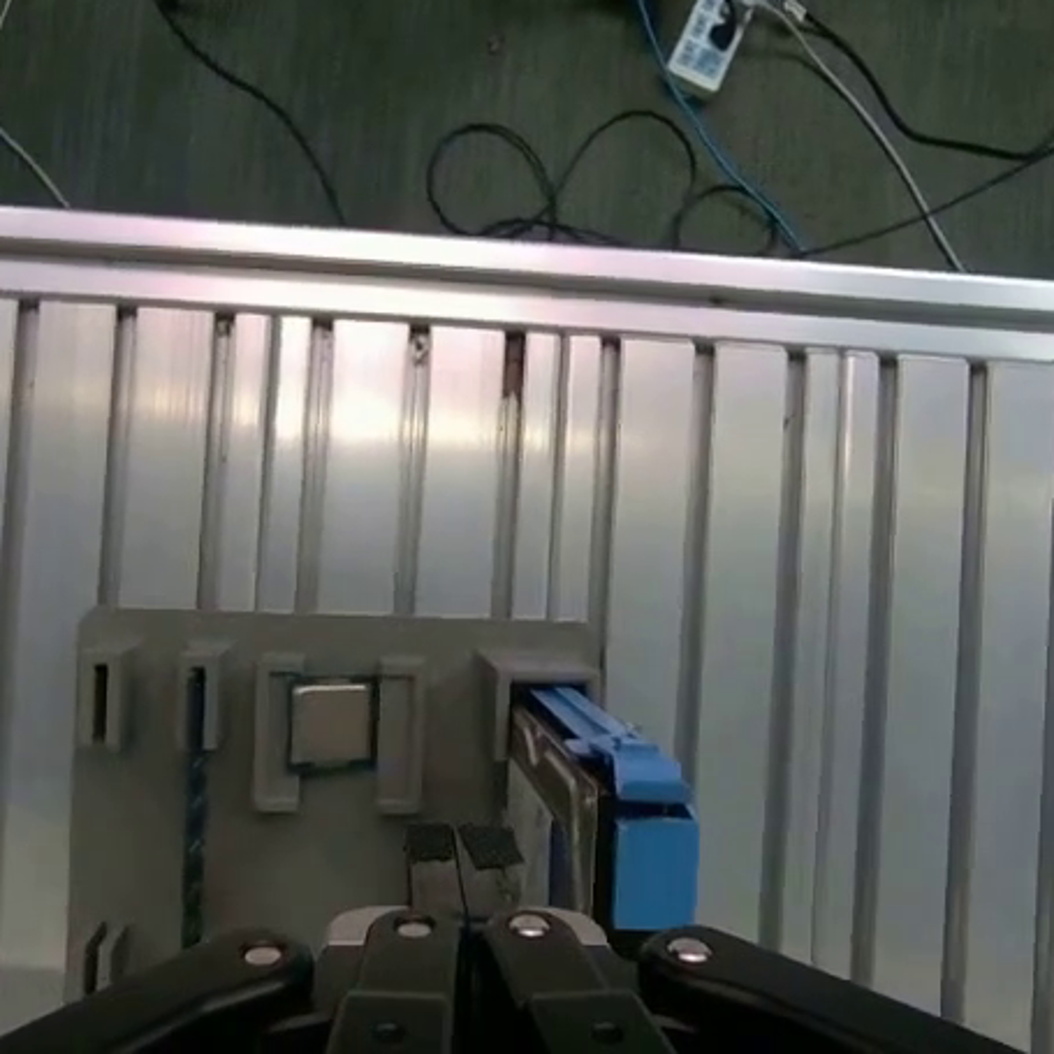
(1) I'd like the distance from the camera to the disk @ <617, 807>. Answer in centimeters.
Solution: approximately 21.9 cm
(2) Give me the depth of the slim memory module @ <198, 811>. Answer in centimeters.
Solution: approximately 35.0 cm
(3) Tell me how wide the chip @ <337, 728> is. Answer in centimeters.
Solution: approximately 3.3 cm
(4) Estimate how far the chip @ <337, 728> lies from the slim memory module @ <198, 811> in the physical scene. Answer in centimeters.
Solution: approximately 6.1 cm
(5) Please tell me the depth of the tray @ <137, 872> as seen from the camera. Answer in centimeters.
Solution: approximately 36.0 cm
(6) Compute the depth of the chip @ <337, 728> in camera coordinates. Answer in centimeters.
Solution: approximately 35.6 cm
